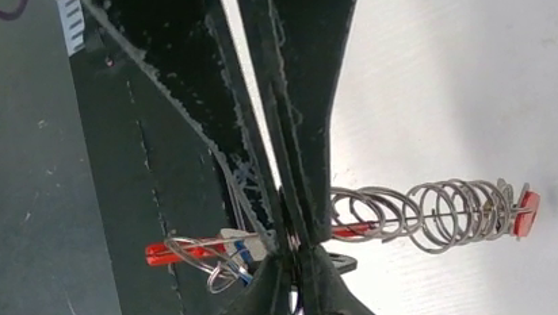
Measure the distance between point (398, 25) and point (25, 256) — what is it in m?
0.416

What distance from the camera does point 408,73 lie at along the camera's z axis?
39.2cm

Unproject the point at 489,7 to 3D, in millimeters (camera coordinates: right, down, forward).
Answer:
(134, -95, 369)

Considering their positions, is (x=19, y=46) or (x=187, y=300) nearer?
(x=187, y=300)

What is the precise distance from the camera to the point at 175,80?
0.307 ft

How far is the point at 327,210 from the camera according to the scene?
0.125 metres

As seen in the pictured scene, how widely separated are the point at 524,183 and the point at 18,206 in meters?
0.469

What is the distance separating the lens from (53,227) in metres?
0.555

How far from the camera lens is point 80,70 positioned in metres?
0.546

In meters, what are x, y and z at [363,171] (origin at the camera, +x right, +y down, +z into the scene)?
(0.059, 0.010, 0.403)

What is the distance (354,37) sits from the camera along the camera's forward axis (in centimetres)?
41.4

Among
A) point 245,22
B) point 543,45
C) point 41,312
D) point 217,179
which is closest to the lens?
point 245,22

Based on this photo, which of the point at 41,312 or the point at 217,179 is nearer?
the point at 217,179

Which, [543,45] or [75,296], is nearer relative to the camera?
[543,45]

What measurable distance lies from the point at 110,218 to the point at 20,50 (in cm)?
20.4

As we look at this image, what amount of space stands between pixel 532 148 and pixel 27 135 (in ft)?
1.511

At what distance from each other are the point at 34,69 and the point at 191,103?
0.536m

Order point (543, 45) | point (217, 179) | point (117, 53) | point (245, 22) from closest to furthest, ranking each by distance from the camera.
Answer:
point (245, 22) → point (543, 45) → point (217, 179) → point (117, 53)

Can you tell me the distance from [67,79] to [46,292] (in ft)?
0.665

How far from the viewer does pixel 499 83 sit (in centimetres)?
36.3

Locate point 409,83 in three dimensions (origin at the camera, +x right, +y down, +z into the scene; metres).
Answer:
(0.088, -0.050, 0.392)

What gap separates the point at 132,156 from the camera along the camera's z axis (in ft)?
1.673

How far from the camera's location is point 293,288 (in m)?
0.116
